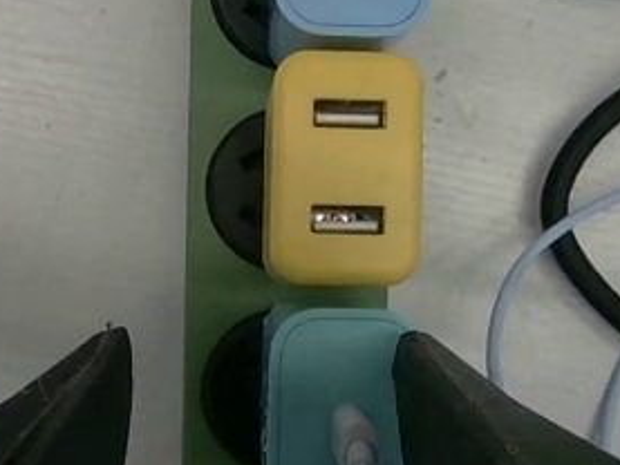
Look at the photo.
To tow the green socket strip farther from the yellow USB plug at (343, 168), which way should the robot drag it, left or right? left
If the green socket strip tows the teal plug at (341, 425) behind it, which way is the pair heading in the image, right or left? left
